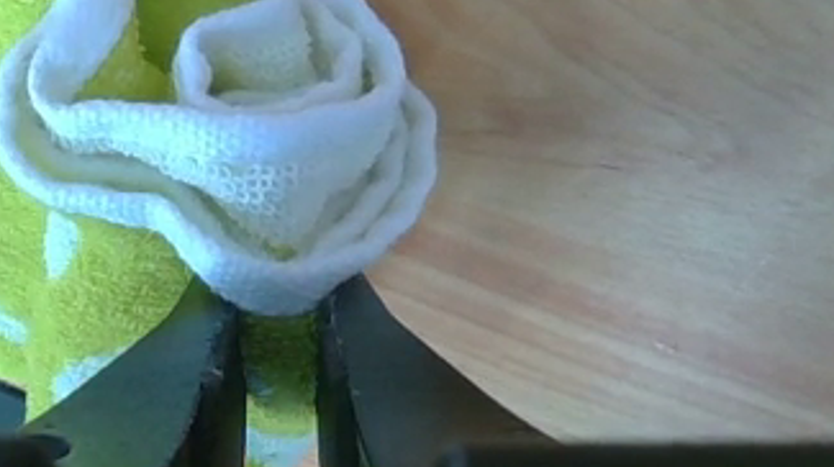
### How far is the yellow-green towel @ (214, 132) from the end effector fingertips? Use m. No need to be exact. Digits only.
0.04

